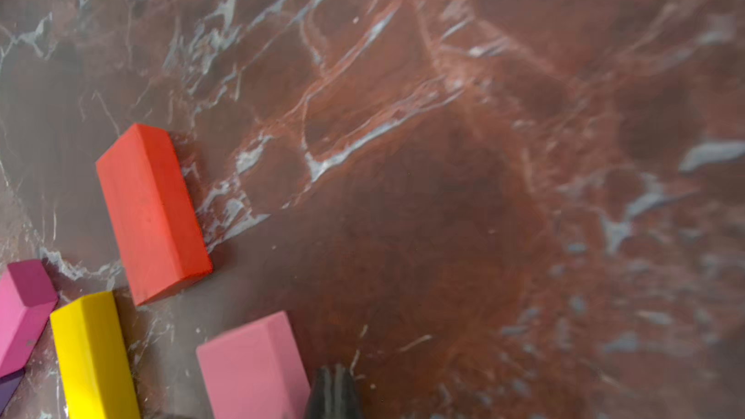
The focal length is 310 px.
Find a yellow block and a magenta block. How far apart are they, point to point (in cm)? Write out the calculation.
Yellow block: at (91, 353), depth ≈ 13.3 cm
Magenta block: at (250, 360), depth ≈ 9.6 cm
Offset in the image plane ≈ 7.9 cm
Depth offset = 13.3 - 9.6 = 3.7 cm
Distance = sqrt(offset in the image plane^2 + depth offset^2) = sqrt(7.9^2 + 3.7^2) = 8.7 cm
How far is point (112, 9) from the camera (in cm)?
14.7
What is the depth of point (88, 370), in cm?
13.3
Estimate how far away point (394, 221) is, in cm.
9.1
